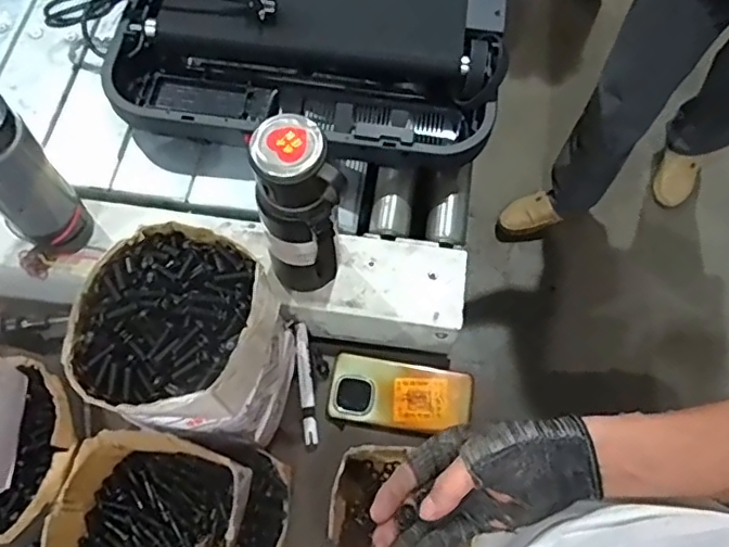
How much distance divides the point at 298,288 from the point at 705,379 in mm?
1199

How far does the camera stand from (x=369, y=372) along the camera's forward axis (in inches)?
28.71

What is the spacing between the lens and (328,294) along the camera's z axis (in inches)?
28.03

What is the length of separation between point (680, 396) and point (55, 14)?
1498 millimetres

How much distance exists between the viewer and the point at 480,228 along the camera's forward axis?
5.163ft

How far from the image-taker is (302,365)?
0.730m

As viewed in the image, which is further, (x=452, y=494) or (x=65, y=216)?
(x=65, y=216)

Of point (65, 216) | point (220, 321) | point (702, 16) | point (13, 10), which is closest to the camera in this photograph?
point (220, 321)

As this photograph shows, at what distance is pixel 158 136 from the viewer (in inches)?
30.66

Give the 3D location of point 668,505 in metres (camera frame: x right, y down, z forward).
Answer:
(0.210, 0.160, 0.425)

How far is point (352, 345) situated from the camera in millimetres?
752

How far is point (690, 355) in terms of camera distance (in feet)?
4.888

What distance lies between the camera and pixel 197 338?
48.9cm

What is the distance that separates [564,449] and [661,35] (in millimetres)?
918

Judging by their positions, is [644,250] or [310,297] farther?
[644,250]

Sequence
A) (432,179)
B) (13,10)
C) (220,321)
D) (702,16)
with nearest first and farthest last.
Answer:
(220,321) < (432,179) < (13,10) < (702,16)

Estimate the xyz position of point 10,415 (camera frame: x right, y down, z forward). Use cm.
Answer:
(-35.9, 14.4, 62.5)

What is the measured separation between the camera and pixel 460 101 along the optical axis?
2.571 ft

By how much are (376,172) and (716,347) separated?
1.101 meters

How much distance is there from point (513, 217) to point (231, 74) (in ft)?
3.020

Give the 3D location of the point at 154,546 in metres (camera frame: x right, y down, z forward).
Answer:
(-0.192, 0.250, 0.565)

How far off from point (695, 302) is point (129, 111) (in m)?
1.362

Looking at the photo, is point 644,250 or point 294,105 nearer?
point 294,105
